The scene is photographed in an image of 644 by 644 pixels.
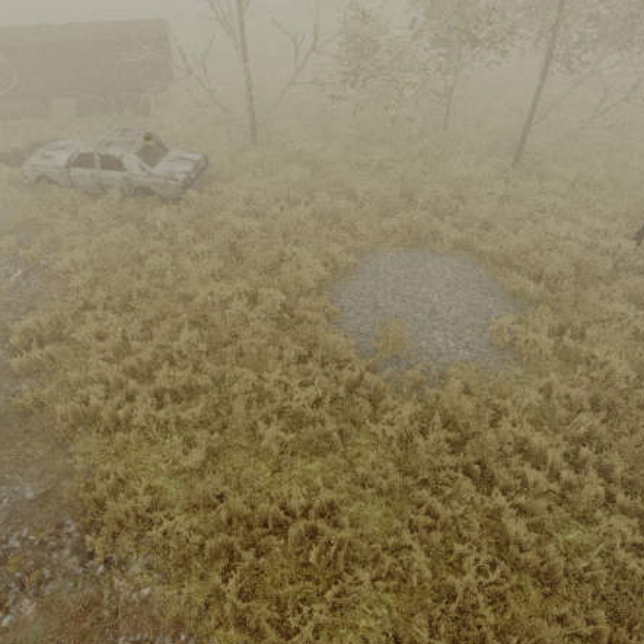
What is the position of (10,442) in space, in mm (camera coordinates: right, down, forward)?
(-4264, 1608, 6437)

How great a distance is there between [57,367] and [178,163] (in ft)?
18.8

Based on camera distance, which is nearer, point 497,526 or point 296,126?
point 497,526

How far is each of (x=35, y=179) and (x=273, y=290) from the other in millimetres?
7570

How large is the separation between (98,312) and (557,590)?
7.37 metres

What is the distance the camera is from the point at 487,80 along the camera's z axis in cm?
1725

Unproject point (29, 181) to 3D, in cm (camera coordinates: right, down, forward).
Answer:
(-722, -349, 1085)

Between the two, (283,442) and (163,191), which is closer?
(283,442)

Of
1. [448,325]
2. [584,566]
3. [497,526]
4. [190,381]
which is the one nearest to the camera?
[584,566]

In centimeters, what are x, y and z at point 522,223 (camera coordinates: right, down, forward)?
(418, -211, 977)

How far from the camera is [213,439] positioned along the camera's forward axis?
630 centimetres

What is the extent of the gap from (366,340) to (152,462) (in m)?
3.73

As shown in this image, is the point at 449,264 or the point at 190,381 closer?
the point at 190,381

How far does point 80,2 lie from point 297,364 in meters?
33.3

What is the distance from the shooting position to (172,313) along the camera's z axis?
8040 mm

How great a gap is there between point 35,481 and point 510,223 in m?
9.54

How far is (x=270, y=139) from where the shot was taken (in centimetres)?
1313

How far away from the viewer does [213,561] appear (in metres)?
5.49

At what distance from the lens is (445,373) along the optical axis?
7.48 m

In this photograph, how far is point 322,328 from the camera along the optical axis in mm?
7376

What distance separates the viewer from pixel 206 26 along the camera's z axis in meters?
22.1

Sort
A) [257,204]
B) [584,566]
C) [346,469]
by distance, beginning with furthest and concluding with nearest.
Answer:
1. [257,204]
2. [346,469]
3. [584,566]

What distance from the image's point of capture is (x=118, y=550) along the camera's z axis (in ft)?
18.0
